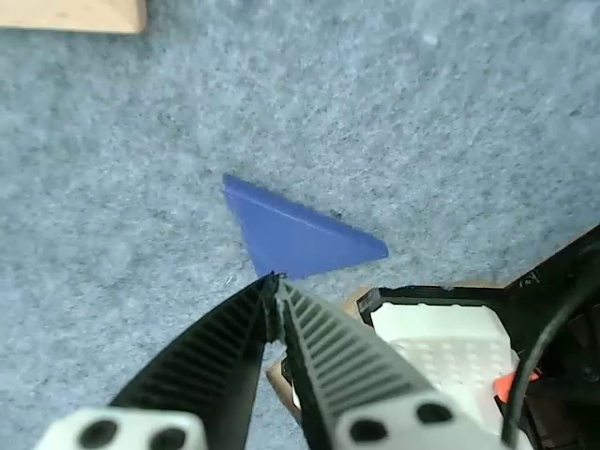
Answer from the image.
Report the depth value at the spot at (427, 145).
136 mm.
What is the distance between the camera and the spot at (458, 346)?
177 mm.
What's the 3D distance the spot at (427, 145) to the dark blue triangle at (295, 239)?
54 mm.
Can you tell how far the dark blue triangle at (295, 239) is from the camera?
151 mm.
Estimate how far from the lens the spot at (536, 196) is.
151 mm.
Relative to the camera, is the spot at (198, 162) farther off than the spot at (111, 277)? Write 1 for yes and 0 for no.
0
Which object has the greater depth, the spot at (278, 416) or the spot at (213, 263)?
The spot at (278, 416).
